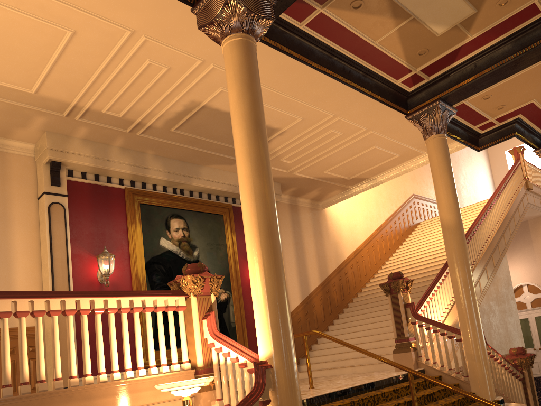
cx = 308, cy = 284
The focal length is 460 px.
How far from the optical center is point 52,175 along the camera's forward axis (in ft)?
25.5

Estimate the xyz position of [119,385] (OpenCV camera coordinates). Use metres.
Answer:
(-1.79, 0.96, 4.41)

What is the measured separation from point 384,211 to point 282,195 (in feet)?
16.1

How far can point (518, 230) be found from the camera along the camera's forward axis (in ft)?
56.6

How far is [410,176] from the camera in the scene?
1770 centimetres

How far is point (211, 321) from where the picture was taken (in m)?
5.11

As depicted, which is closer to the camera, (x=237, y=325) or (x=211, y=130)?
(x=211, y=130)

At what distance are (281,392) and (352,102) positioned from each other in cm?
585

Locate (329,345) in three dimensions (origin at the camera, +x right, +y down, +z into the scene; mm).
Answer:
(590, 1528, 11493)

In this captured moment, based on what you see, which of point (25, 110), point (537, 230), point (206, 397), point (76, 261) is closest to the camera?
point (206, 397)

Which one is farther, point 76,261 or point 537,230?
point 537,230

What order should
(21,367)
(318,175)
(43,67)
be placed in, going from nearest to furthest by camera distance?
1. (21,367)
2. (43,67)
3. (318,175)

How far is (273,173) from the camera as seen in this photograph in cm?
1071

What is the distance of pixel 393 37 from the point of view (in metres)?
6.36

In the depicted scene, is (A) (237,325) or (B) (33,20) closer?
(B) (33,20)

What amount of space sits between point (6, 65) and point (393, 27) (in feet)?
16.7

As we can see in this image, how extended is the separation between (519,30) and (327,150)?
168 inches

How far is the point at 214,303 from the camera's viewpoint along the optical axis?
532cm

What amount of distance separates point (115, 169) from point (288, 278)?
499 cm

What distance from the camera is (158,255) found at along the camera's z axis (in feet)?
29.6

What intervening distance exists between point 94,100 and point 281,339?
5234 millimetres

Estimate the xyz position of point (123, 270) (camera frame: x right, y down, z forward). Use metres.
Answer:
(-3.37, -0.26, 8.47)

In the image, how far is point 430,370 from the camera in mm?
7906
